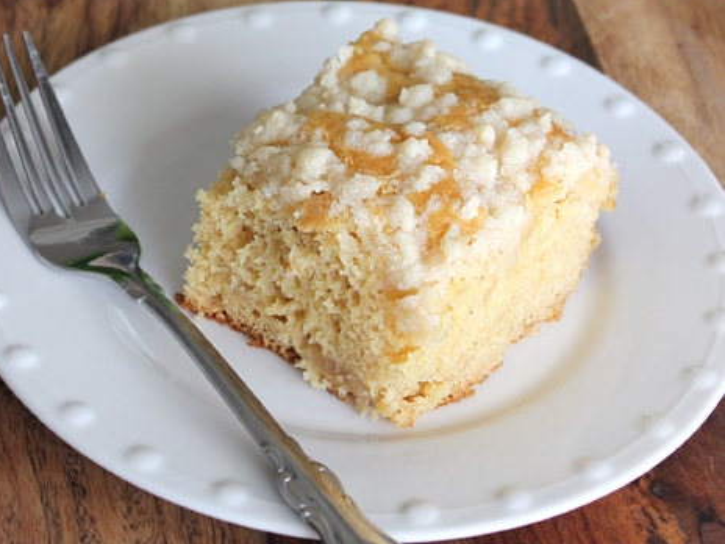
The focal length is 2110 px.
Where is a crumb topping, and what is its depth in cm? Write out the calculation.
Position in the image: (410, 152)
Endpoints: (238, 139), (610, 168)
Size in pixels = sqrt((610 - 238)**2 + (168 - 139)**2) = 373 px
Real size ~ 7.8 cm
Depth = focal length * real size / size in pixels = 2110 * 7.8 / 373 = 44.1 cm
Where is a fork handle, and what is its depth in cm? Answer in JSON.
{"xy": [313, 493], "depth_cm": 39.3}
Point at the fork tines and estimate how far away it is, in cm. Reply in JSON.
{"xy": [30, 138], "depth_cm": 47.6}
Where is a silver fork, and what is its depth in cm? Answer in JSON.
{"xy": [114, 252], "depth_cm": 44.7}
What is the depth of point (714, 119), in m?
0.507
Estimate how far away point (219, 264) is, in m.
0.447
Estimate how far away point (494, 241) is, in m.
0.424
